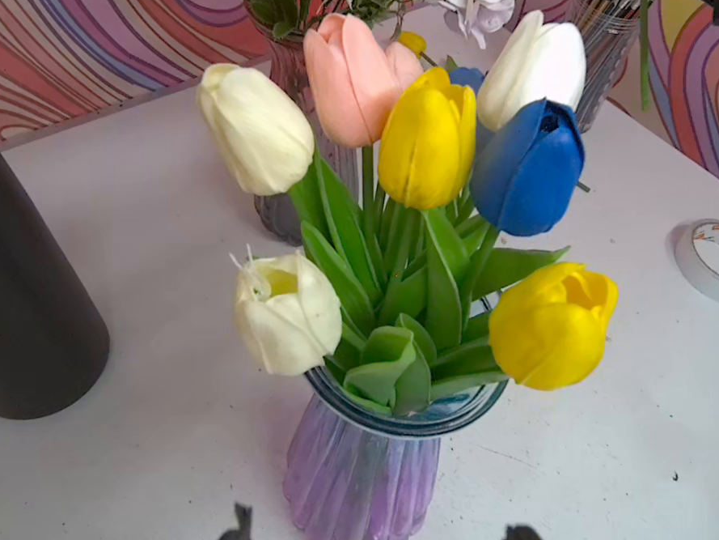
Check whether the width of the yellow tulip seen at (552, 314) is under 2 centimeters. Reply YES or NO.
NO.
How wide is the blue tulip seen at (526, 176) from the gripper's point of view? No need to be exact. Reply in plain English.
3 centimeters wide.
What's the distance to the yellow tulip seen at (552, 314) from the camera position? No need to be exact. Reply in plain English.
I'd say 15 centimeters.
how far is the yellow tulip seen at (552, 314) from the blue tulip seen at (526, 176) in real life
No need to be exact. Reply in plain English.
About 4 centimeters, straight-line.
